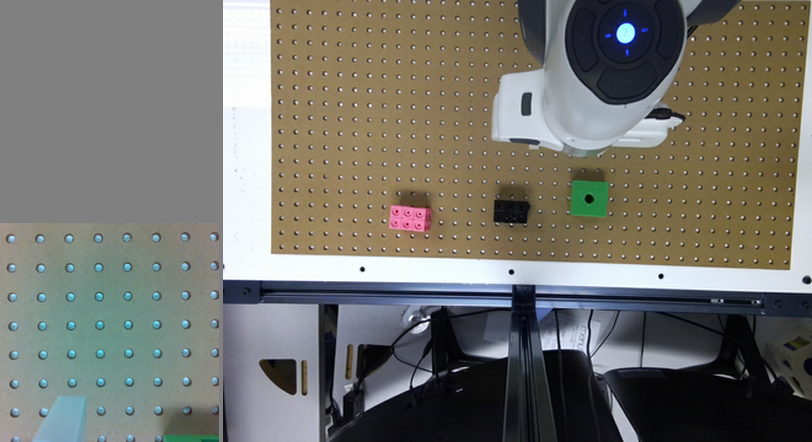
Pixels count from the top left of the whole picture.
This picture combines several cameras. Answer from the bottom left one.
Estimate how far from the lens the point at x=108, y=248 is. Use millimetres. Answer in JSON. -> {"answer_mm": 245}
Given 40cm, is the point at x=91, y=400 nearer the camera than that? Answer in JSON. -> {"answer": true}
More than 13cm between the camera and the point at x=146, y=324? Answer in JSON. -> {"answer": true}
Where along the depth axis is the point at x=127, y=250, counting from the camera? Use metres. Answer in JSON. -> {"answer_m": 0.246}
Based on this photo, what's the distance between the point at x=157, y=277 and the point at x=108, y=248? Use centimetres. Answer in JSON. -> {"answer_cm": 5.0}
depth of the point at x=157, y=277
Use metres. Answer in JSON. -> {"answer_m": 0.247}
